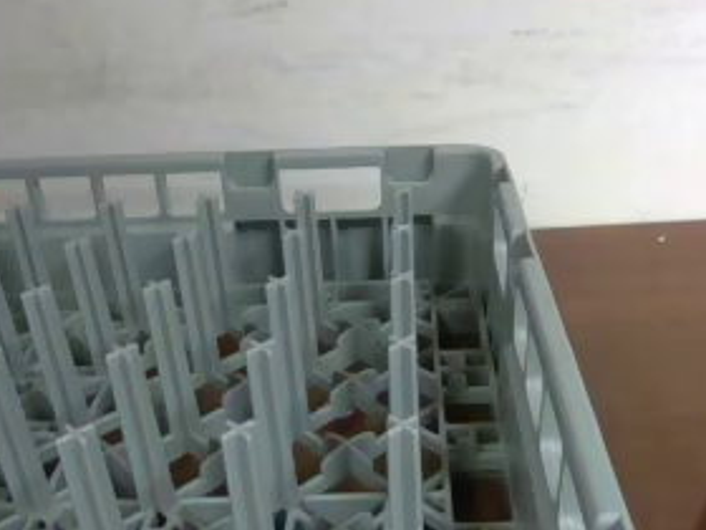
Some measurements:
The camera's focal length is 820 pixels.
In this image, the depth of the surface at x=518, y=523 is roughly 0.313 m.
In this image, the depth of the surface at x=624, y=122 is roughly 0.595 m.
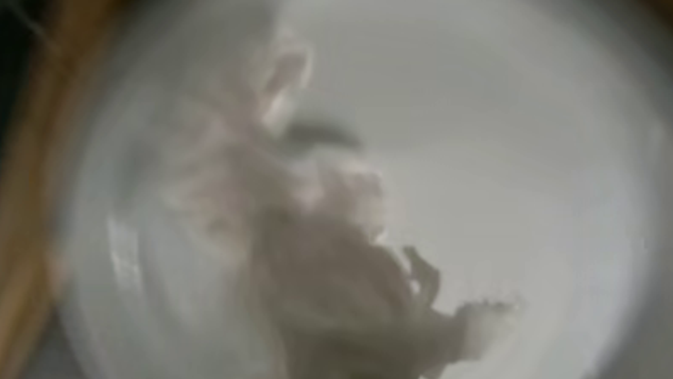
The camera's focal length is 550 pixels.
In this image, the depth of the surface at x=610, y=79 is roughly 0.136 m.
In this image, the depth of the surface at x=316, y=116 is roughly 0.155 m.
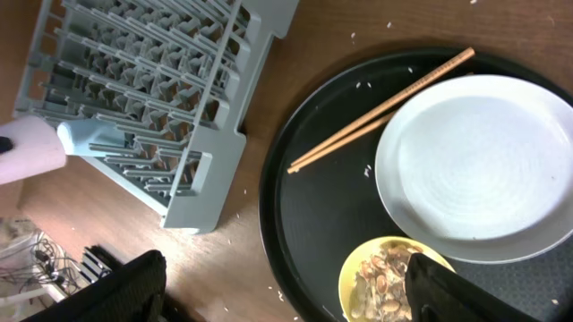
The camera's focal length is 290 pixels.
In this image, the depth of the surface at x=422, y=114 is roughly 0.322 m.
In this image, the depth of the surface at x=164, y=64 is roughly 0.505 m.
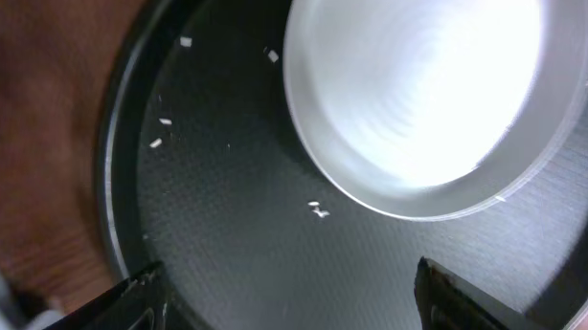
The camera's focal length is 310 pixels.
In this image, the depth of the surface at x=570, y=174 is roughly 0.228 m.
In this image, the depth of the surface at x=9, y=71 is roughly 0.163 m.
